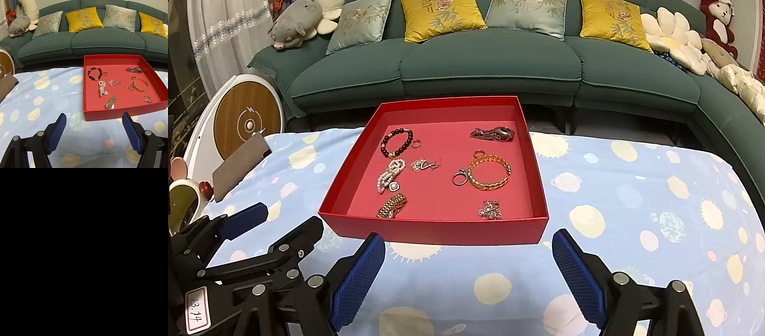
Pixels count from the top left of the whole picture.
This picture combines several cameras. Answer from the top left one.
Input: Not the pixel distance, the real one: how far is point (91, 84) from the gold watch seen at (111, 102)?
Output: It comes to 100 mm.
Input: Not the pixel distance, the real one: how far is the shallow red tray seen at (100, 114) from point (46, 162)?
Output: It comes to 159 mm.
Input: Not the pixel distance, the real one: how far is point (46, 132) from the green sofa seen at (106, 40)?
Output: It comes to 839 mm.
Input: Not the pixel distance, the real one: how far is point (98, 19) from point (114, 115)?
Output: It comes to 1199 mm.
